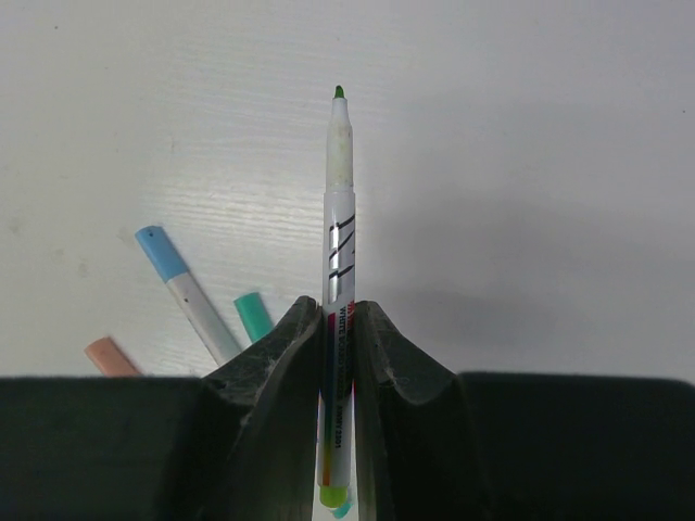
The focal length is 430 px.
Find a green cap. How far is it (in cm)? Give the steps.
Location: (254, 315)
Edge pixels: (243, 321), (266, 311)
Size in the image = √((266 − 243)² + (321 − 311)²) = 25 px
True size ≈ 1.3 cm
Depth = focal length × true size ÷ size in the image = 430 × 1.3 ÷ 25 = 22.4 cm
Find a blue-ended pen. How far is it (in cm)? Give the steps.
Location: (211, 328)
Edge pixels: (175, 301), (198, 286)
Size in the image = √((198 − 175)² + (301 − 286)²) = 27 px
True size ≈ 1.3 cm
Depth = focal length × true size ÷ size in the image = 430 × 1.3 ÷ 27 = 20.7 cm
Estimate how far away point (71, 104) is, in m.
0.227
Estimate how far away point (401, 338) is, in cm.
10.4
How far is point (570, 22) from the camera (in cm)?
20.2
